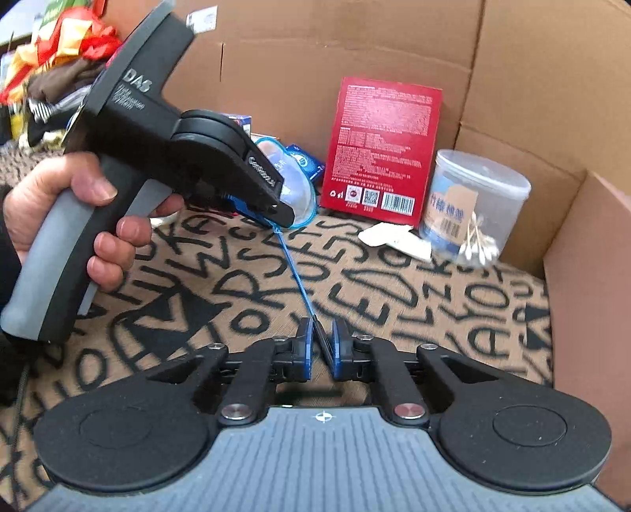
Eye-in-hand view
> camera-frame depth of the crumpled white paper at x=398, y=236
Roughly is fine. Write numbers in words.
Two hundred forty-four millimetres
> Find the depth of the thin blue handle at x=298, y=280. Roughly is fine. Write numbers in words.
Two hundred four millimetres
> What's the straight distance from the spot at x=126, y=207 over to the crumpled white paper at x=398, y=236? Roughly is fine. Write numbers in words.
Two hundred four millimetres
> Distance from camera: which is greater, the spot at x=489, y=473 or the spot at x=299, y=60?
The spot at x=299, y=60
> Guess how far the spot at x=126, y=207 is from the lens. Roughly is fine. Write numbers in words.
One hundred thirty-four millimetres
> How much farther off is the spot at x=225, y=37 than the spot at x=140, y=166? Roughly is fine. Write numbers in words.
One hundred ninety-three millimetres
